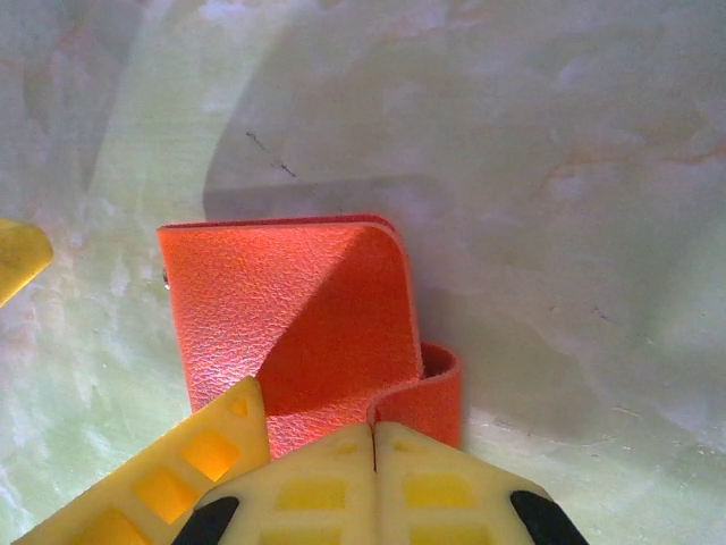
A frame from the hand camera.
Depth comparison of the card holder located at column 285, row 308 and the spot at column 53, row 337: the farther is the spot at column 53, row 337.
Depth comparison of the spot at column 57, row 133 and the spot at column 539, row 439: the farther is the spot at column 57, row 133.
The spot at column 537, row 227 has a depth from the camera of 9.0 cm.
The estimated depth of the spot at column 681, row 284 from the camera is 8.1 cm.
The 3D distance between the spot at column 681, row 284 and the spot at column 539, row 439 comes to 4.5 cm.
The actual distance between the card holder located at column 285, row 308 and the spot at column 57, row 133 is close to 10.7 cm.
